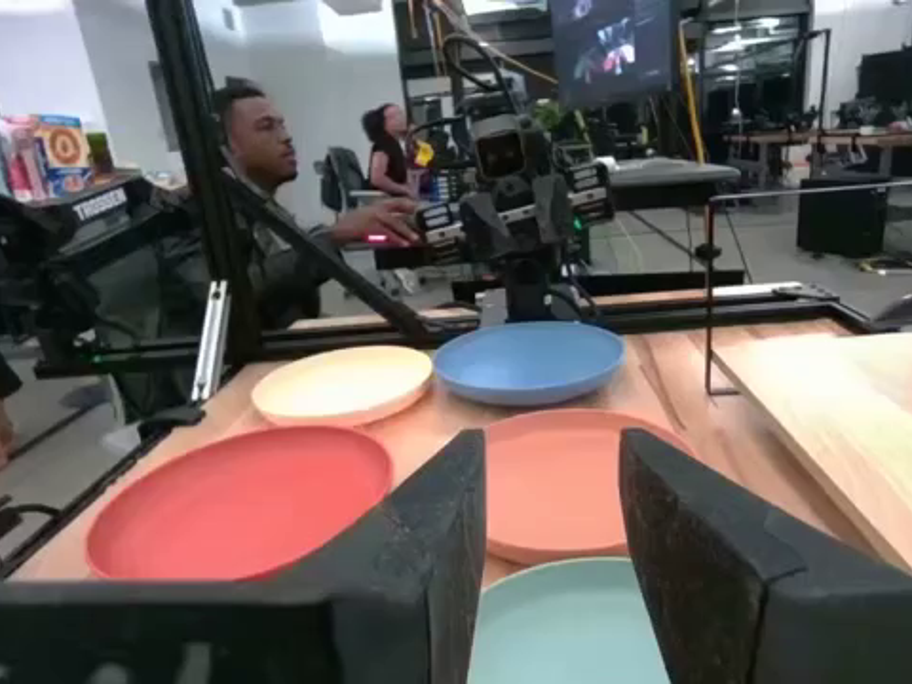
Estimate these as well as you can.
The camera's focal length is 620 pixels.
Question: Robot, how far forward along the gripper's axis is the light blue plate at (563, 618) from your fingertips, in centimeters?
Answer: 16.2 cm

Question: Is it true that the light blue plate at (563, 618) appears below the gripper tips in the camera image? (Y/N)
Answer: Y

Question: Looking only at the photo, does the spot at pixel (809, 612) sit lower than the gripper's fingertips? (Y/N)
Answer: Y

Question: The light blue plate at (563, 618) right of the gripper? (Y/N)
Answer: Y

